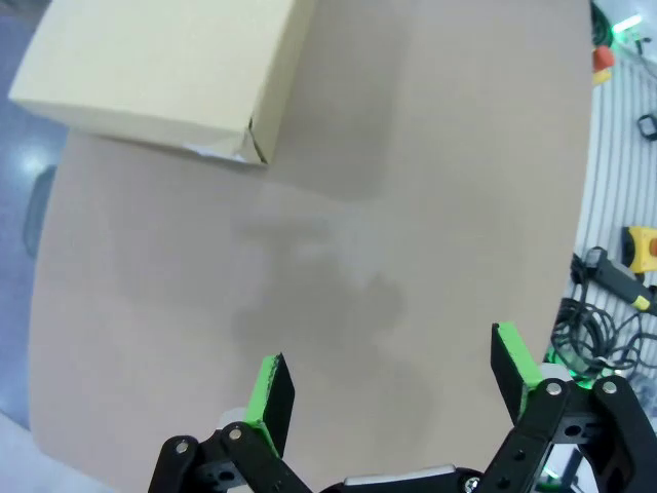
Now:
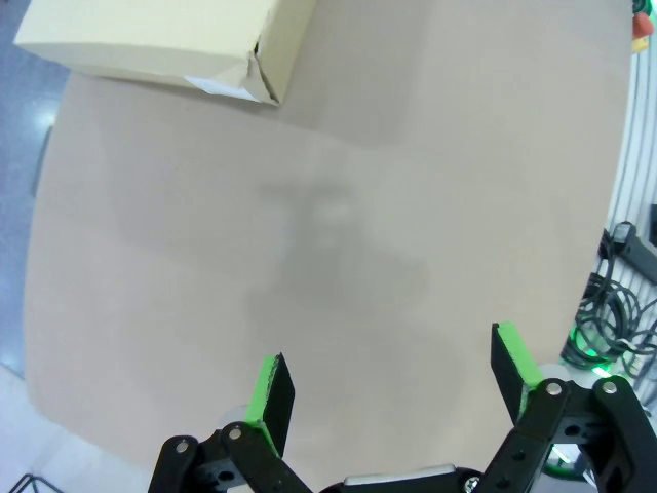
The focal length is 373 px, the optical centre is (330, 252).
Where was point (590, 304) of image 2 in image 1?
[566, 327]
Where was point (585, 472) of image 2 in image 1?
[572, 484]
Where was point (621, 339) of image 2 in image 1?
[599, 357]
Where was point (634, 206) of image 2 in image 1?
[605, 232]
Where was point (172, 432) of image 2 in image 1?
hidden
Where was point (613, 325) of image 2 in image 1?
[590, 345]
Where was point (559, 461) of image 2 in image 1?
[549, 478]
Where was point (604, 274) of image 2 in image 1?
[578, 298]
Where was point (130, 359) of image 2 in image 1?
[135, 402]
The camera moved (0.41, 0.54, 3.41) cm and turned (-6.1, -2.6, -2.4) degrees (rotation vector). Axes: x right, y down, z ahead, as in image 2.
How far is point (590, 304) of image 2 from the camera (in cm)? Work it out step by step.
In image 1: (566, 327)
Lens distortion: too large to triangulate
Depth ≈ 46.0 cm
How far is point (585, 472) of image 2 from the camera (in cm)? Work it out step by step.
In image 1: (572, 484)
Lens distortion: too large to triangulate
Depth ≈ 35.0 cm
